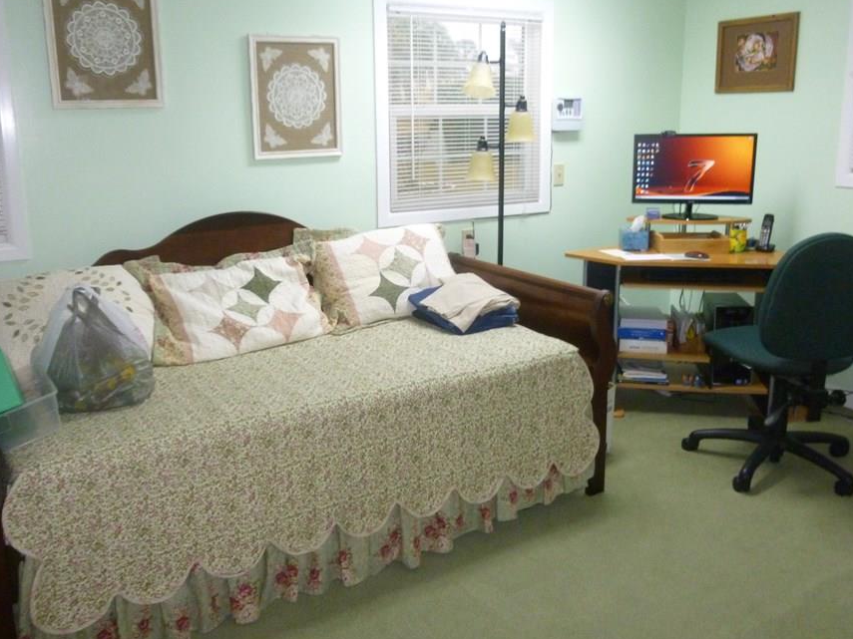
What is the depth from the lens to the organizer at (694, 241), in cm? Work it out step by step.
Edge pixels: (650, 242), (729, 243)
True size across the line of sight ~ 40.7 cm
Size in the image = sqrt((729 - 650)**2 + (243 - 242)**2) = 79 px
Focal length ~ 740 px
Distance = focal length * true size / size in the image = 740 * 40.7 / 79 = 381.2 cm
